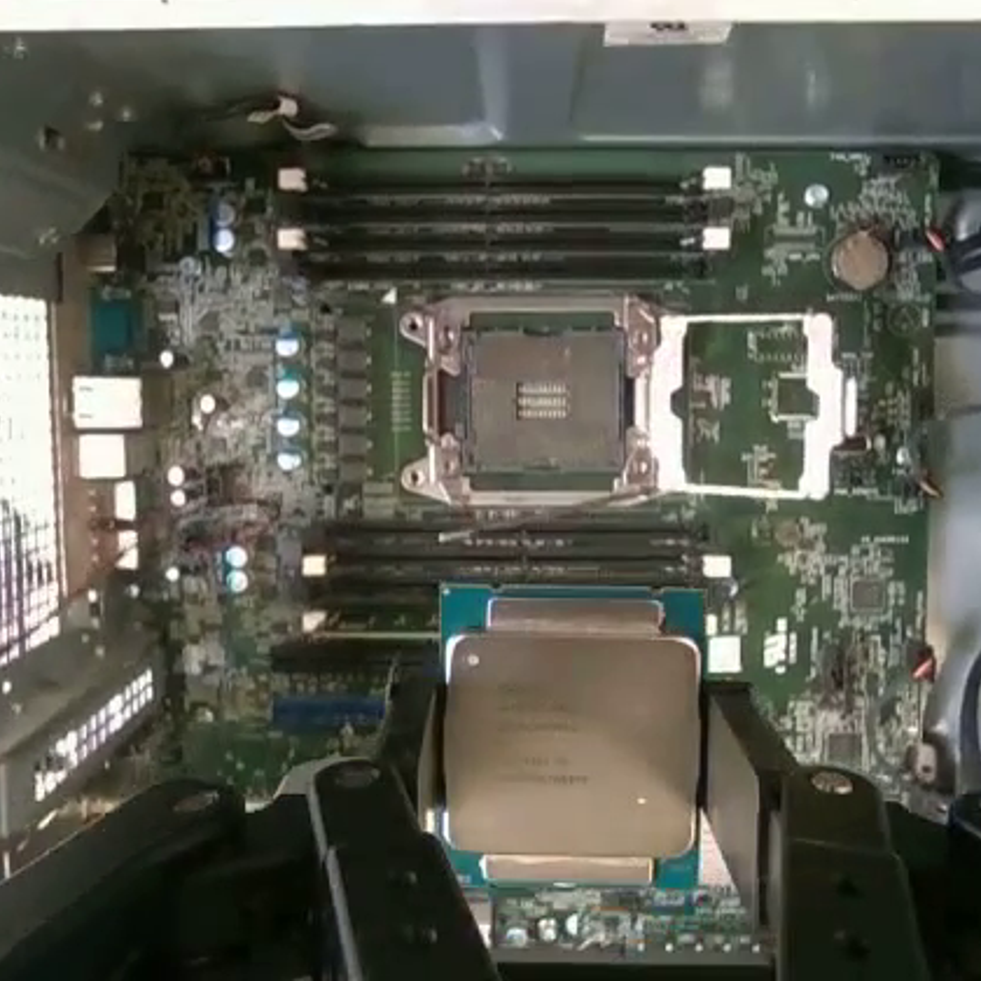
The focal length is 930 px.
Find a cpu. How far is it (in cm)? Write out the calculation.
Position in the image: (568, 743)
Opposite edges: (565, 880), (569, 588)
Size in pixels = √((569 − 565)² + (880 − 588)²) = 292 px
Real size ≈ 5.0 cm
Depth = focal length × real size ÷ size in pixels = 930 × 5.0 ÷ 292 = 15.9 cm
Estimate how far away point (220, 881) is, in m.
0.097
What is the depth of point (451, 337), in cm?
33.3
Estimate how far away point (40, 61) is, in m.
0.220
